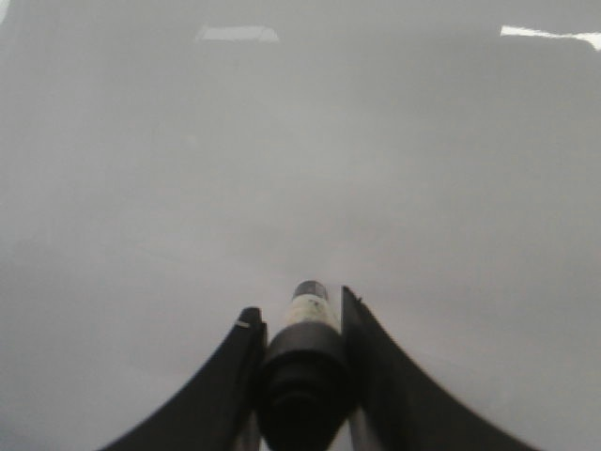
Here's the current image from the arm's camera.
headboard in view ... No
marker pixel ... 308,352
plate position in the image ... Plate not visible
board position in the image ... 300,169
